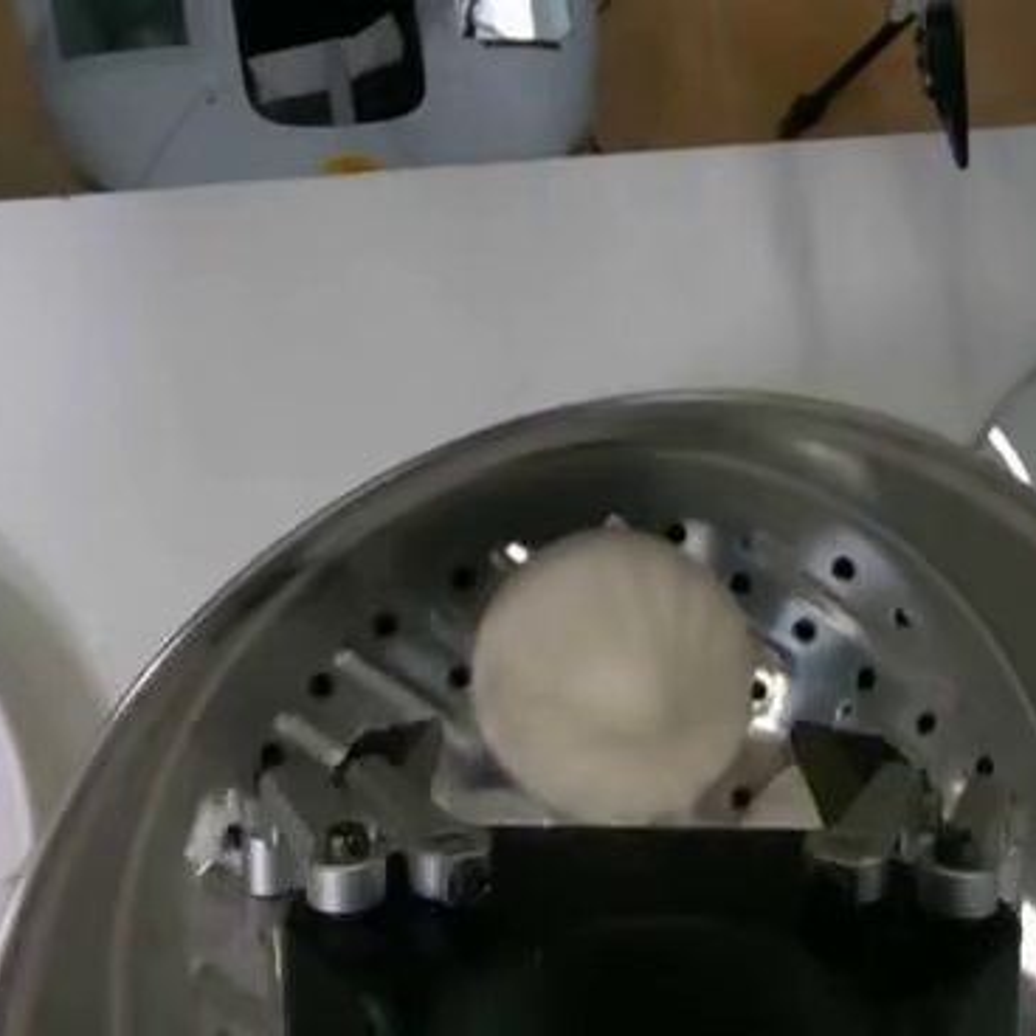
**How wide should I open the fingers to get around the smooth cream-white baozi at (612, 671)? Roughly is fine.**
About 7 centimeters

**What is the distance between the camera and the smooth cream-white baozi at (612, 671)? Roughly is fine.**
About 22 centimeters

